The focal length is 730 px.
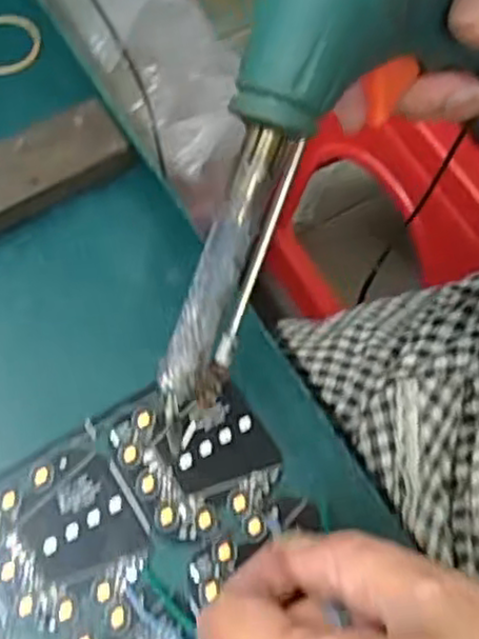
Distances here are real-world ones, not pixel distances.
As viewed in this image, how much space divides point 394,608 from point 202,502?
3.25 inches

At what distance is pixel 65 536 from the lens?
9.81 inches

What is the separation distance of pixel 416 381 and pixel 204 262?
0.186m

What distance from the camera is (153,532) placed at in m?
0.252

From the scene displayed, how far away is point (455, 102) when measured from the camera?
267mm

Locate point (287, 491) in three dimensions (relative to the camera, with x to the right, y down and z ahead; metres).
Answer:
(0.017, 0.061, 0.262)

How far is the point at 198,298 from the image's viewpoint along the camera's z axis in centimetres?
21.9

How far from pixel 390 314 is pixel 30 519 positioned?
279 mm

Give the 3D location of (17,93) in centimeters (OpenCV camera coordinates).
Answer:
(-10.0, -10.1, 31.9)

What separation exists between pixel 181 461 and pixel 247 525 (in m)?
0.032

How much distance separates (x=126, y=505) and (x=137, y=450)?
0.020m

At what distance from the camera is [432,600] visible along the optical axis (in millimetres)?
187

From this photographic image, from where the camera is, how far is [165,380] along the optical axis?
0.224 meters

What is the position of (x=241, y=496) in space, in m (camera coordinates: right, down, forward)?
(0.000, 0.062, 0.259)

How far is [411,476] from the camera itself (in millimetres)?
354

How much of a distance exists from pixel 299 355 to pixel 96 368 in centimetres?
18.0

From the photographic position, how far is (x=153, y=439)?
26.4 centimetres

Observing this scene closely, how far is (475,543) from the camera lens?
0.298 meters
